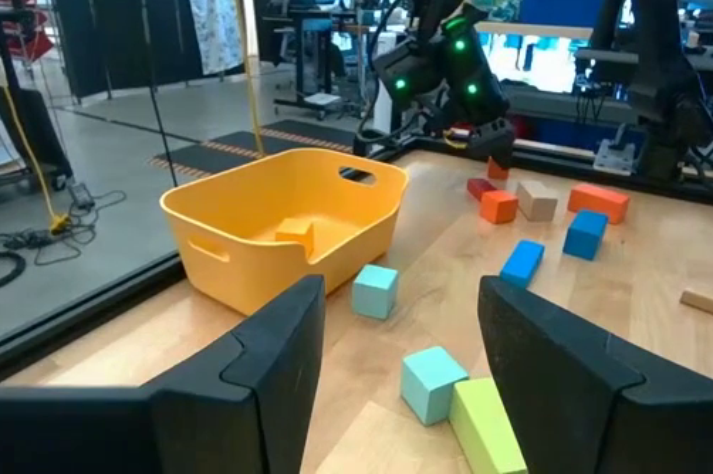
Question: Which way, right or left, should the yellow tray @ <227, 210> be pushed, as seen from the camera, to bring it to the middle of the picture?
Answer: right

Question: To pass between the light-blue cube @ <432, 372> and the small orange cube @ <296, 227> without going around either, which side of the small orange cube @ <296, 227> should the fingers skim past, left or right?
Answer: right

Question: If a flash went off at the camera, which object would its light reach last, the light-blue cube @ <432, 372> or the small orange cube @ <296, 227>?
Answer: the small orange cube

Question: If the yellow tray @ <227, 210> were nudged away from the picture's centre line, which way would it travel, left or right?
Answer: left

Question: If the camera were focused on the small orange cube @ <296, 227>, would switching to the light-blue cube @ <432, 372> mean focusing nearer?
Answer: yes

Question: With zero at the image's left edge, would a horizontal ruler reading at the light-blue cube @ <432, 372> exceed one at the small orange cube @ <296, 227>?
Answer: yes

